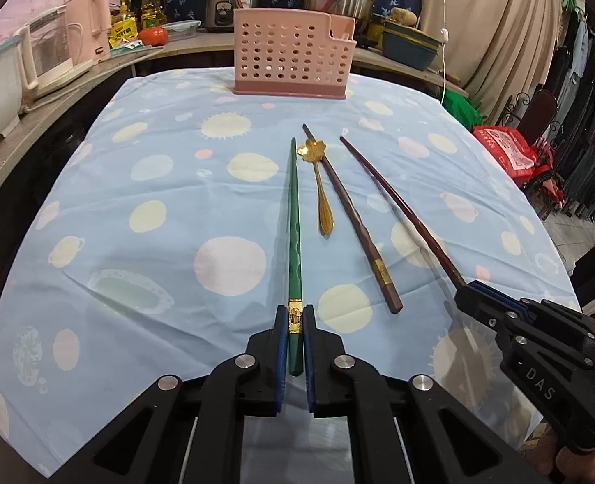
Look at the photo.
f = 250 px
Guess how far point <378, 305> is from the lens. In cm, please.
15.9 cm
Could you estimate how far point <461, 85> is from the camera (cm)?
99.5 cm
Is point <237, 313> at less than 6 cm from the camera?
no
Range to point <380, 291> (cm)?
16.5 cm
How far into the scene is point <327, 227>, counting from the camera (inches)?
7.5 in
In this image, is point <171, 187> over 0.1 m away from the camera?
yes
